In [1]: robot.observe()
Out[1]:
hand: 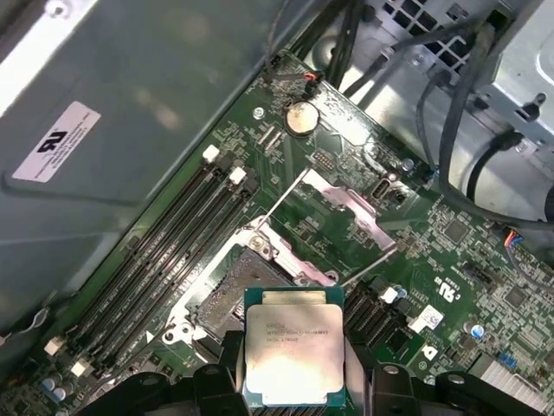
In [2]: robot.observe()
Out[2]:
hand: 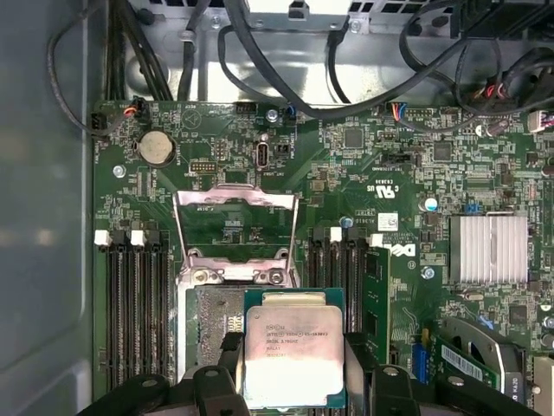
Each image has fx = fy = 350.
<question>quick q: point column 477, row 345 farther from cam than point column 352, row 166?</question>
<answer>No</answer>
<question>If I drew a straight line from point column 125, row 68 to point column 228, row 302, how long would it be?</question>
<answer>Roughly 16.8cm</answer>
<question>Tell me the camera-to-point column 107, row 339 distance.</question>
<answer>Roughly 20.9cm</answer>
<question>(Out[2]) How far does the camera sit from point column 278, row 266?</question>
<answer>Roughly 21.1cm</answer>
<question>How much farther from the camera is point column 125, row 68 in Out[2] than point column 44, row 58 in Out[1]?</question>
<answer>15.7cm</answer>
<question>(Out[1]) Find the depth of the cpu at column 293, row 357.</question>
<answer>Roughly 14.9cm</answer>
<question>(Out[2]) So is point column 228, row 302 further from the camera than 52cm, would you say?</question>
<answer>No</answer>
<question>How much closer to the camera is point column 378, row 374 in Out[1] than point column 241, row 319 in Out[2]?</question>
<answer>10.5cm</answer>
